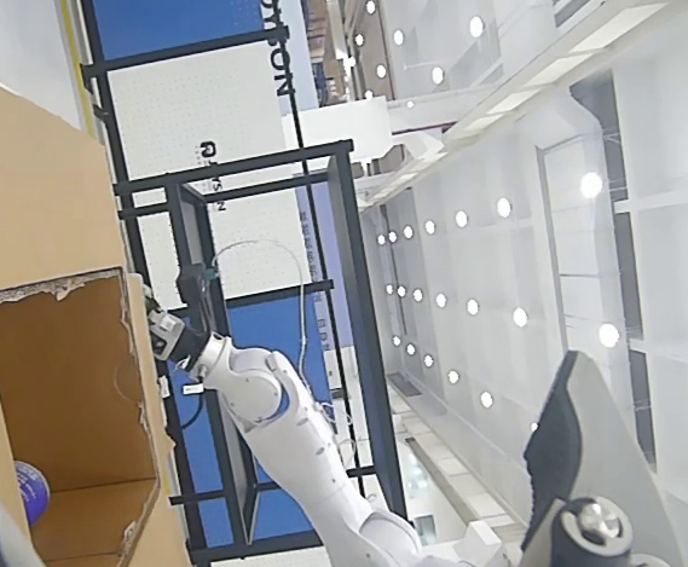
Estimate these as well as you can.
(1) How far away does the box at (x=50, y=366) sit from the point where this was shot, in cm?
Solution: 56.2 cm from the camera.
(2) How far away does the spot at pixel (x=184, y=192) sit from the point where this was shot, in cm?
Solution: 115.7 cm from the camera.
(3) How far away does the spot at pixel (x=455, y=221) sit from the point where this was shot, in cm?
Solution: 712.3 cm from the camera.
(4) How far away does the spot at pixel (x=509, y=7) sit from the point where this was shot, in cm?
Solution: 553.9 cm from the camera.
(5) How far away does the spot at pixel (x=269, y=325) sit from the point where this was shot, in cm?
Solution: 338.8 cm from the camera.
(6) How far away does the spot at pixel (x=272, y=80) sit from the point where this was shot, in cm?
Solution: 334.9 cm from the camera.
